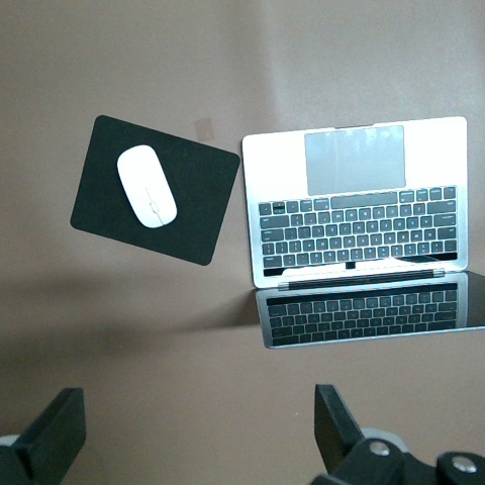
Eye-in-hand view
<question>In the camera view, does sliding the silver laptop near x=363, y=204 toward the mouse mean moving it left or right?</question>
<answer>left</answer>
<question>If the mouse shifted slightly right in the frame, would the horizontal distance between the mouse and the silver laptop shrink?</question>
<answer>yes</answer>
